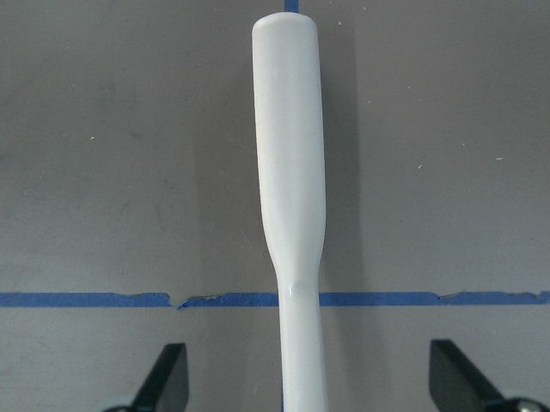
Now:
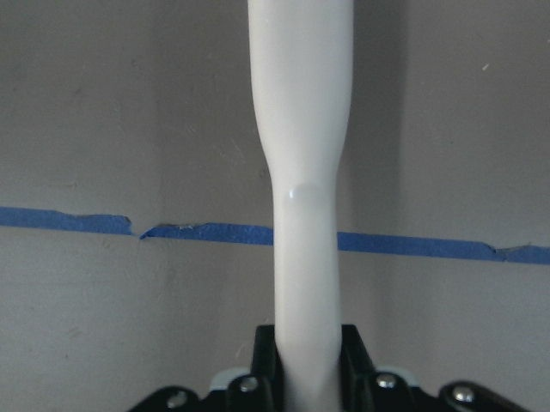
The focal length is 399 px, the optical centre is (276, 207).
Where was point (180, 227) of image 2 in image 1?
[207, 298]
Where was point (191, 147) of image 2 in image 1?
[211, 238]
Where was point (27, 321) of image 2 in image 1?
[93, 378]
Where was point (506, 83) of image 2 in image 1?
[435, 177]
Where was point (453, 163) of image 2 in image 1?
[402, 236]
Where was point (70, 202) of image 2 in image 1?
[124, 285]
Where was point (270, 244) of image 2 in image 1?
[274, 306]
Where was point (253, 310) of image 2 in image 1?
[265, 356]
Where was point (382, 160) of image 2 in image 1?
[351, 238]
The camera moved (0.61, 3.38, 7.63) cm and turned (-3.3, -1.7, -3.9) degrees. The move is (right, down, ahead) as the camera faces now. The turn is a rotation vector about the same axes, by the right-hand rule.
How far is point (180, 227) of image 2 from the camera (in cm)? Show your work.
Same point in image 1: (207, 298)
Lens distortion: small
With the camera's turn undone = (207, 298) rotated by (3.3, 1.7, 3.9) degrees = (215, 269)
Parallax in y = 269 - 227 = 42 px
Pixels from centre = 269 - 207 = 62 px
Depth = (focal length * move down - pixels from centre * move ahead) / parallax = (399 * 3.38 - 62 * 7.63) / 42 = (1348.62 - 473.06) / 42 = 875.56 / 42 = 20.8 cm
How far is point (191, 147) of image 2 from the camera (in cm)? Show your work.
Same point in image 1: (211, 238)
Lens distortion: small
With the camera's turn undone = (211, 238) rotated by (3.3, 1.7, 3.9) degrees = (222, 211)
Parallax in y = 211 - 147 = 64 px
Pixels from centre = 211 - 207 = 4 px
Depth = (focal length * move down - pixels from centre * move ahead) / parallax = (399 * 3.38 - 4 * 7.63) / 64 = (1348.62 - 30.52) / 64 = 1318.1 / 64 = 20.6 cm
